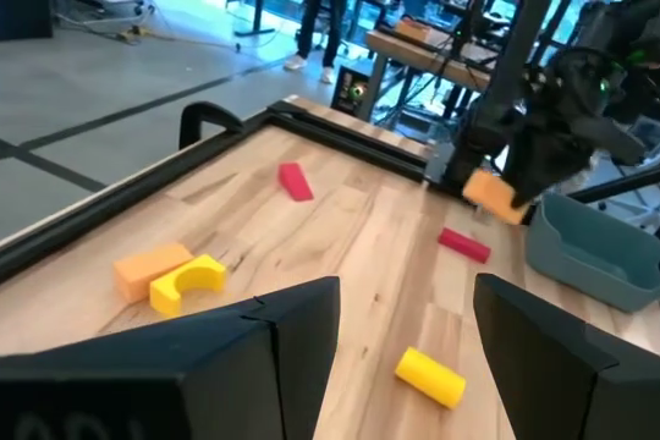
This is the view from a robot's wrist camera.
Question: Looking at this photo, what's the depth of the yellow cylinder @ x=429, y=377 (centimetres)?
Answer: That's 35.8 centimetres.

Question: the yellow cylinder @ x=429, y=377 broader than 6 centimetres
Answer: No.

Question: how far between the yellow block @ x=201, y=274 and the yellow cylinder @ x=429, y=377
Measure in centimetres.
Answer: Around 23.6 centimetres, point to point.

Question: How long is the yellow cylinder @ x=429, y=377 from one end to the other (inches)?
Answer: My estimate is 2.4 inches.

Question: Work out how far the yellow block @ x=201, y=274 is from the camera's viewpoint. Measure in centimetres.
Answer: About 38.1 centimetres.

